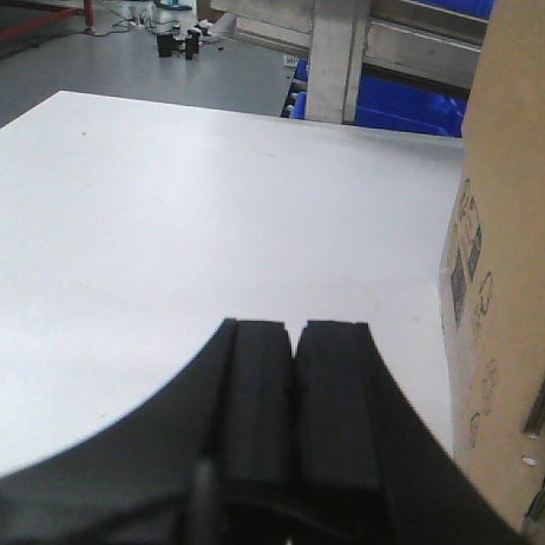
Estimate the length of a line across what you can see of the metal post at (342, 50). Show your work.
True size ≈ 6.4 cm
Opposite edges: (311, 47), (363, 52)
Size in the image = √((363 − 311)² + (52 − 47)²) = 52 px
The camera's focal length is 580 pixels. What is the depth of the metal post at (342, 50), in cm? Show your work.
Depth = focal length × true size ÷ size in the image = 580 × 6.4 ÷ 52 = 71.4 cm
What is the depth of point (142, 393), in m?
0.32
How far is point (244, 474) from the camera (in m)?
0.07
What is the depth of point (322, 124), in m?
0.74
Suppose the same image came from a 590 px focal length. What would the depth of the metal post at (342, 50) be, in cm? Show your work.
Depth = focal length × true size ÷ size in the image = 590 × 6.4 ÷ 52 = 72.6 cm
